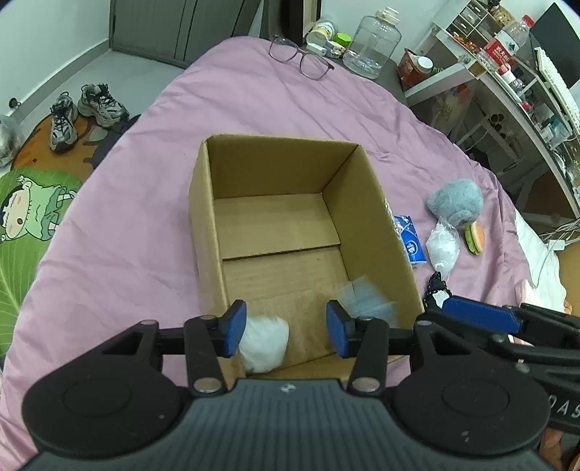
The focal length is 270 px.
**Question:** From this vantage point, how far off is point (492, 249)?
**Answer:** 445 mm

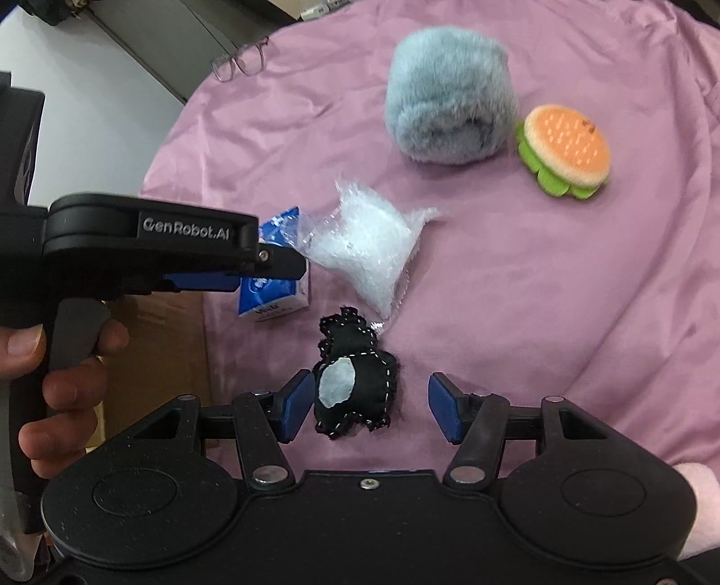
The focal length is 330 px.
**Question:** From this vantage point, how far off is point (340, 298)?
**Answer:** 206 mm

